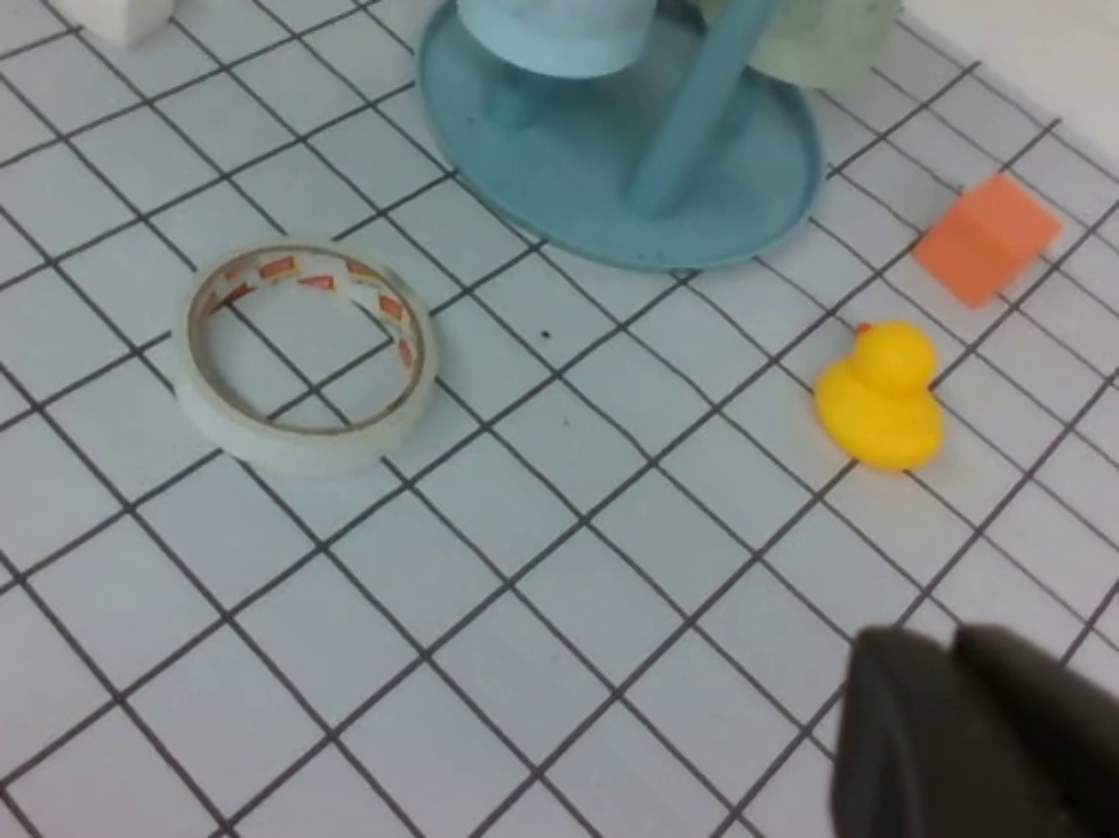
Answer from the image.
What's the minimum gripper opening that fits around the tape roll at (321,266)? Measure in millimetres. roughly 92 millimetres
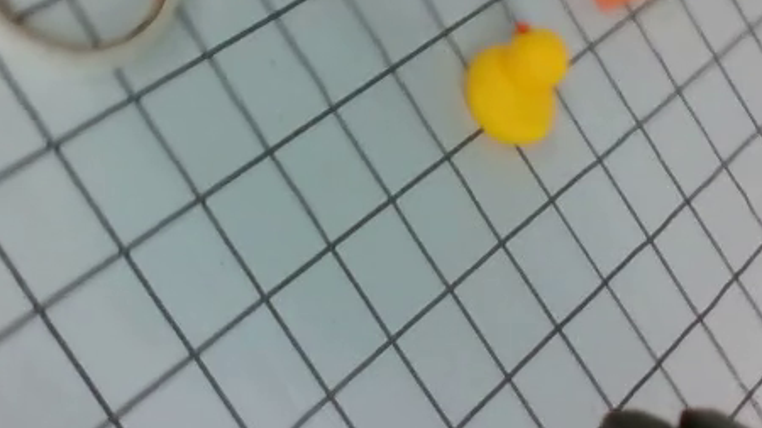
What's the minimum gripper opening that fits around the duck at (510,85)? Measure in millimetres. roughly 42 millimetres
